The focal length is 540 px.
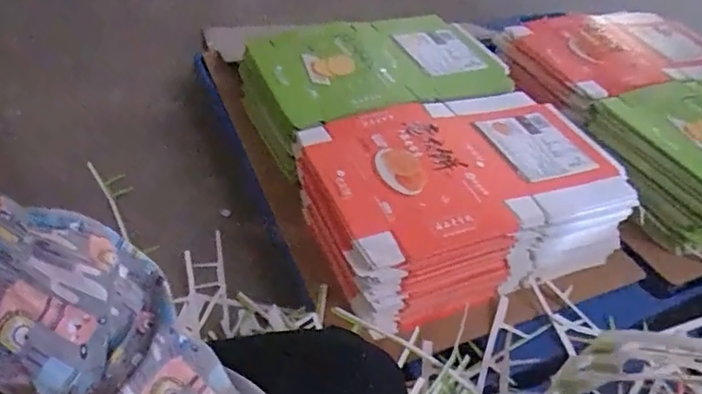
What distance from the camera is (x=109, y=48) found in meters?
1.70

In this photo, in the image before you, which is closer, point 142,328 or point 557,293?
point 142,328

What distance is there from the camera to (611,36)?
3.872 feet

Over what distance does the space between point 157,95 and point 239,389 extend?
1351 millimetres

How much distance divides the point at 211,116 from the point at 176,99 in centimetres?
16.7

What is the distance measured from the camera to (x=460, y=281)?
2.504 feet

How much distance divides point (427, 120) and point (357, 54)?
27.9cm

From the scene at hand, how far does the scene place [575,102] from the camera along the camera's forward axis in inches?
45.27

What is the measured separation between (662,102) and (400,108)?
588 millimetres

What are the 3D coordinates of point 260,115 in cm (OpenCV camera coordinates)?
(-18.6, -16.7, 111.0)

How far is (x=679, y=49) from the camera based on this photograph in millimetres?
1291

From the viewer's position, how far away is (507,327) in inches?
31.75

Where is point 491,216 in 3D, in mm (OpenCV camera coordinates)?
(194, 27, 749)

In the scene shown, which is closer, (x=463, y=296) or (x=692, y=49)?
(x=463, y=296)

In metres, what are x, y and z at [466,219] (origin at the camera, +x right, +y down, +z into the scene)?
(0.157, 0.031, 0.731)

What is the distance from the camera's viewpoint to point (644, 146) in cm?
102.6

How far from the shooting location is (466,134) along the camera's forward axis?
2.932ft

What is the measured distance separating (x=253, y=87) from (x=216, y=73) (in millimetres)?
264

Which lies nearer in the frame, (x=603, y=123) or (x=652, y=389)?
(x=652, y=389)

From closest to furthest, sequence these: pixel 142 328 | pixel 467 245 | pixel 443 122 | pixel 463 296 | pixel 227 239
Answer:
pixel 142 328, pixel 467 245, pixel 463 296, pixel 443 122, pixel 227 239

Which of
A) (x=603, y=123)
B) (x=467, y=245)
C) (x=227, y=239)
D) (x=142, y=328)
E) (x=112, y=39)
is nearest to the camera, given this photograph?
(x=142, y=328)

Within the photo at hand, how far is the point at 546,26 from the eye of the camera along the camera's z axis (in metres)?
1.38

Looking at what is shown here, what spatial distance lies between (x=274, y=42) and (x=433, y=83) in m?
0.36
